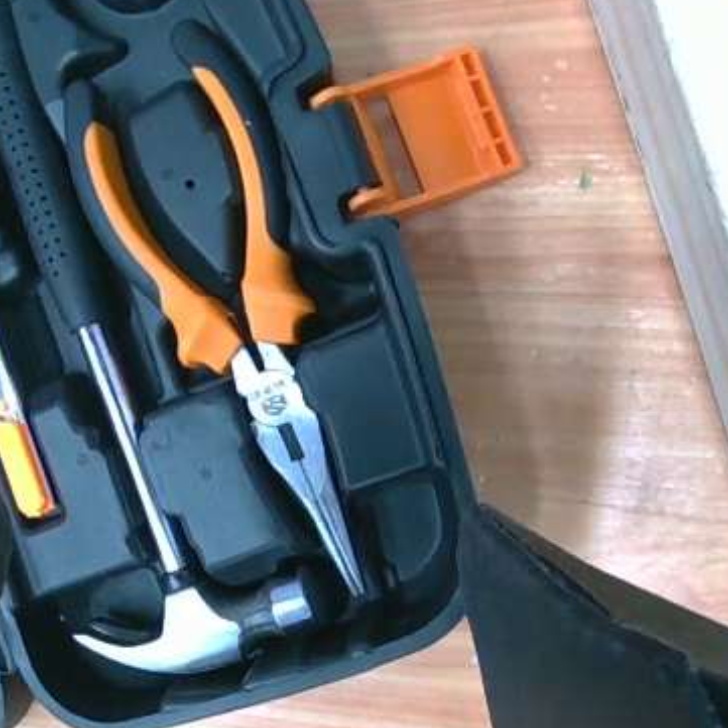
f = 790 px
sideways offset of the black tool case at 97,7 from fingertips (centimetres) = 4.3 left
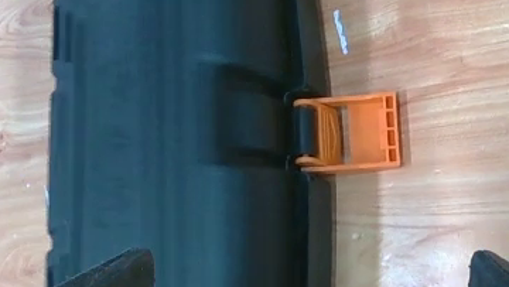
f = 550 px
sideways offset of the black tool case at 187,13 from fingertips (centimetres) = 6.0 left
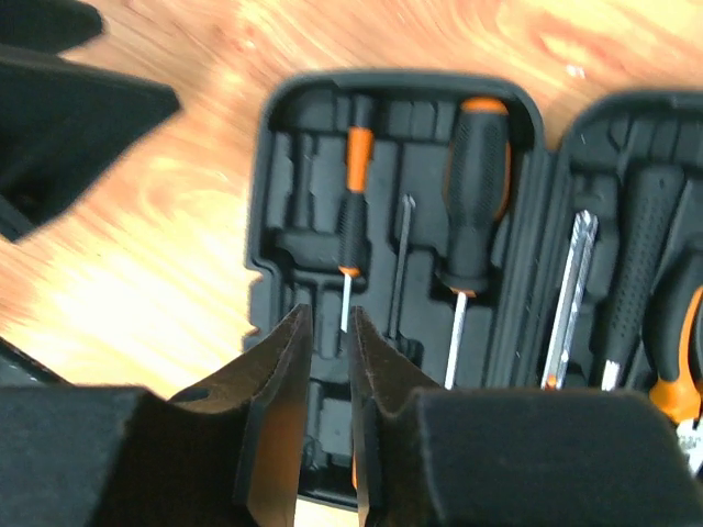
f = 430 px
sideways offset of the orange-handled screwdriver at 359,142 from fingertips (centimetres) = 1.2 right
